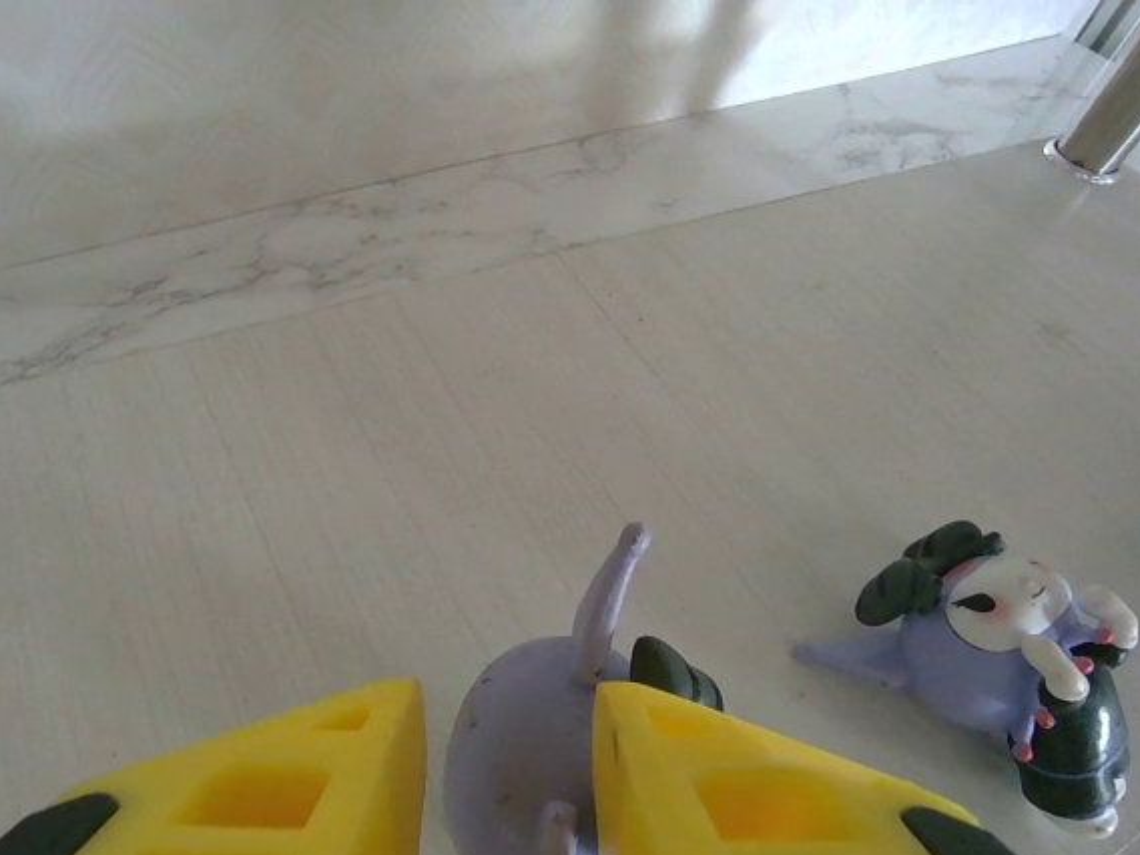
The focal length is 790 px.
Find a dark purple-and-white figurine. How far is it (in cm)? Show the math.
Location: (1010, 653)
Edges: (963, 726), (1058, 575)
Size in pixels = √((1058 − 963)² + (726 − 575)²) = 178 px
Physical size ≈ 3.4 cm
Distance = focal length × physical size ÷ size in pixels = 790 × 3.4 ÷ 178 = 15.1 cm
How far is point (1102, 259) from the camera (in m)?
0.281
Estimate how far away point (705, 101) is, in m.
0.436
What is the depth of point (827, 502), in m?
0.197
